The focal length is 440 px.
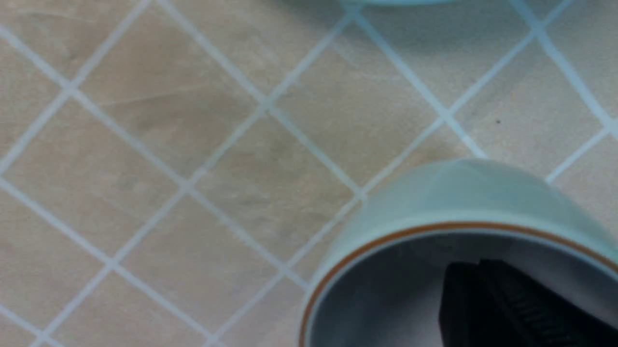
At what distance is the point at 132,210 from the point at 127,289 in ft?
0.103

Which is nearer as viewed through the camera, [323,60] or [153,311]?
[323,60]

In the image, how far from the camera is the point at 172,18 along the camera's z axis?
136 mm

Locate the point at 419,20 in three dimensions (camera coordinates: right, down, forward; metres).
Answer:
(0.033, -0.052, 0.143)

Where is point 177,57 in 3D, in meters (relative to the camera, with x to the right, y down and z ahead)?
(-0.045, -0.039, 0.140)

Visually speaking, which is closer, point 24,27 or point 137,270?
point 24,27

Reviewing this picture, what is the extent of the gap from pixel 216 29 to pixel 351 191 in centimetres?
7.1

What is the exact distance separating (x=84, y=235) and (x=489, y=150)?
14.7cm

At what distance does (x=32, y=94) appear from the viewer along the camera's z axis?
139 mm

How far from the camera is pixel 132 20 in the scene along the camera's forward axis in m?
0.135

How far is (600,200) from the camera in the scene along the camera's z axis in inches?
6.63

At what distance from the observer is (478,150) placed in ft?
0.518

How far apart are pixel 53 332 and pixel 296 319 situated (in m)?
0.091

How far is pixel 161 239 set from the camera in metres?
0.157

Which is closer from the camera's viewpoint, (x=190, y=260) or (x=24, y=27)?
(x=24, y=27)

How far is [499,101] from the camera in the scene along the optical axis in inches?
6.03

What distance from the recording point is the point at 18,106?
0.458 ft

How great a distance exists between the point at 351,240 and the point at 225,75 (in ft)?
0.232

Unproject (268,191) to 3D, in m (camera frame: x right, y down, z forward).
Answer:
(-0.017, 0.003, 0.155)

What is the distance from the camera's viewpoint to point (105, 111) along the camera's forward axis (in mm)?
142

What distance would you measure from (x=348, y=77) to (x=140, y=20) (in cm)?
6.7
